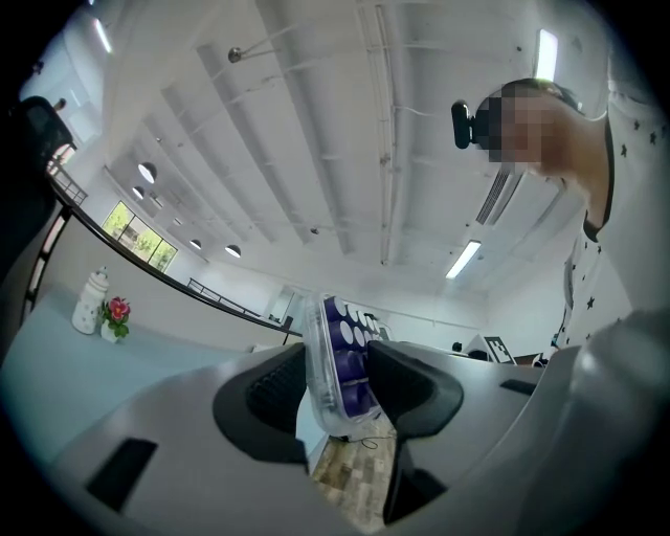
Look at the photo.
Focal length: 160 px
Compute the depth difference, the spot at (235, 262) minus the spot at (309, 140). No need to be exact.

3.4 m.

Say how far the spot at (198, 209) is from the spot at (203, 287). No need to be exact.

2.9 m.

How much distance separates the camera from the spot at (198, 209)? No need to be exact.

4.5 m.

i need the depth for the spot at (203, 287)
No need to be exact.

5.0 m.

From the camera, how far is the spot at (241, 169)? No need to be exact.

3.1 m.

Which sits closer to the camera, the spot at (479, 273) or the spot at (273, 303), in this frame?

The spot at (479, 273).

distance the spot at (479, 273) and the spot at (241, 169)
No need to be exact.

6.1 m.

